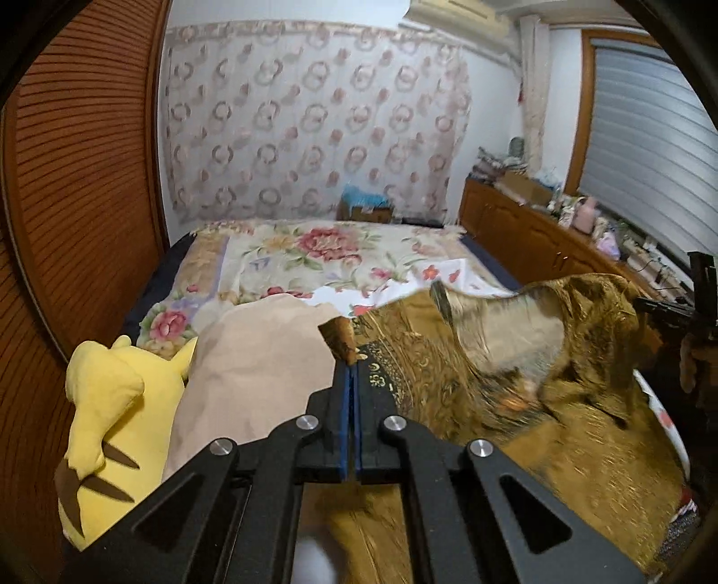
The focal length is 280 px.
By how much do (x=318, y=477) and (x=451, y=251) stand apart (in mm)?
1349

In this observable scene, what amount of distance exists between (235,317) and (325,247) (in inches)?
34.91

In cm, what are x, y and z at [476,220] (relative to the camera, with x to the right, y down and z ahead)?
(99.1, -64.3, 197.3)

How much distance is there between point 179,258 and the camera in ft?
2.88

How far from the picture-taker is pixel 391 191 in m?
1.96

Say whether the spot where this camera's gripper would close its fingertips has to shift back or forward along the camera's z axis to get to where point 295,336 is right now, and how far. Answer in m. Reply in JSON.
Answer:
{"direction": "forward", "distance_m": 0.139}

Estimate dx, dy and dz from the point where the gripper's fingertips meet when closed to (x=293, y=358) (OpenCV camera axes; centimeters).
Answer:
(-5.3, 1.7, 11.8)

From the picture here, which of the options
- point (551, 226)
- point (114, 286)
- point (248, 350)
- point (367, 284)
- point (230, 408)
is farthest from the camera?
point (551, 226)

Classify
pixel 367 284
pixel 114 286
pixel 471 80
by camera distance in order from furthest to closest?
pixel 471 80 → pixel 367 284 → pixel 114 286

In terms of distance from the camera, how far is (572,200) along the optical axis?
4.222 ft

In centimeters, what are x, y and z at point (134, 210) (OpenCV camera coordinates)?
(-74.4, -31.4, 70.0)

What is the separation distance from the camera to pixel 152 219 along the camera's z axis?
847 mm

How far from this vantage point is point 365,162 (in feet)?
5.94

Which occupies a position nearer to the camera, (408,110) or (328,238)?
(328,238)

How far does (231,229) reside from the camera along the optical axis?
1151mm

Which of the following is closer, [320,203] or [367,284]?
[367,284]

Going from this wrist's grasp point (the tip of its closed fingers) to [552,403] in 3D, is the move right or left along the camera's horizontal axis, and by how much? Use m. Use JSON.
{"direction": "right", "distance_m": 0.216}

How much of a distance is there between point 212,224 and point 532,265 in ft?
5.93

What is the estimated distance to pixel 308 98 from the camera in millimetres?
1461

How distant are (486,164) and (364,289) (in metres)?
1.64

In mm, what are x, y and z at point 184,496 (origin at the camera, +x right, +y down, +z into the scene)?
(-41, 47, 46)

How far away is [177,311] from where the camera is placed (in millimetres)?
613

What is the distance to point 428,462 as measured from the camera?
0.06 meters

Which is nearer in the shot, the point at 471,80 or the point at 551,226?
the point at 551,226

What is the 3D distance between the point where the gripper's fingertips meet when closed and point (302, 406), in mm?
102

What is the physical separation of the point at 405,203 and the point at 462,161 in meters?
0.61

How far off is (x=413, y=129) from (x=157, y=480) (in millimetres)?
2186
